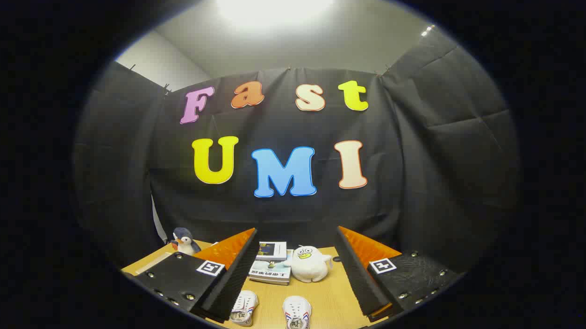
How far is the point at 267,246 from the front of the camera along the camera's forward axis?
0.641 metres

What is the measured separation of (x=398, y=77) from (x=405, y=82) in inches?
4.17

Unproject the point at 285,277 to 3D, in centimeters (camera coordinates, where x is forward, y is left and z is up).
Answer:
(41.7, 3.2, -48.1)

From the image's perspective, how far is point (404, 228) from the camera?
69.7 cm

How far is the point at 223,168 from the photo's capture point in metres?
0.891

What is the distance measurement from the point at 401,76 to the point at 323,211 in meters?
1.284

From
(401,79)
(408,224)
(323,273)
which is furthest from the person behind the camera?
(401,79)

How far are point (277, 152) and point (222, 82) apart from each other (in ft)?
2.794

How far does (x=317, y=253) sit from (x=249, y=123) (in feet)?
2.919

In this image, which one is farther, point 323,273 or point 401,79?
point 401,79

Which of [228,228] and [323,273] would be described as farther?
[228,228]

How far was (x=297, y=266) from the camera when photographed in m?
0.464

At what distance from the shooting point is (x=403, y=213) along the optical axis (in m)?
0.747

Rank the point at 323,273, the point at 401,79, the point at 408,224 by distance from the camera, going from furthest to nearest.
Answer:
the point at 401,79 → the point at 408,224 → the point at 323,273

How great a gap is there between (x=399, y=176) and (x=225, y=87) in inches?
56.71

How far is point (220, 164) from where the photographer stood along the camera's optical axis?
0.898 metres

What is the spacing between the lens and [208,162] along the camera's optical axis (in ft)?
2.961

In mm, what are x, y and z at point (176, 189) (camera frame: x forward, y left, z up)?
(891, 868, -205)

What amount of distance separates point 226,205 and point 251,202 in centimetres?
17.3

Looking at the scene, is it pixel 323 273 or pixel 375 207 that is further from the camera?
pixel 375 207

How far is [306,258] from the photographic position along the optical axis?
47.6 cm

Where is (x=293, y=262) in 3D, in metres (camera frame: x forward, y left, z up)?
(0.490, 0.000, -0.445)

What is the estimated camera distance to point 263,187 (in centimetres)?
86.9
